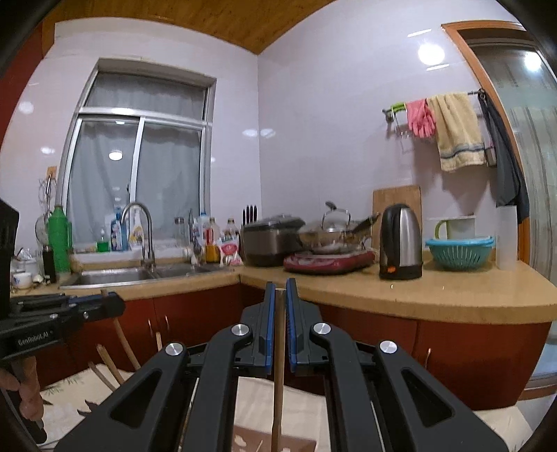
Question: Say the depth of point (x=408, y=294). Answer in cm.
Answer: 42.9

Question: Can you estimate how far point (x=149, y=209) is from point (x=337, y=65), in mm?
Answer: 1627

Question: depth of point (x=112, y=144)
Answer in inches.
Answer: 42.3

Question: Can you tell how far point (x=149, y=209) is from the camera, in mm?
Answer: 1270

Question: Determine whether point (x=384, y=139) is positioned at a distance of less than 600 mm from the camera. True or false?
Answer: false

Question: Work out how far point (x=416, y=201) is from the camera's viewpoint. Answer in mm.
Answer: 816

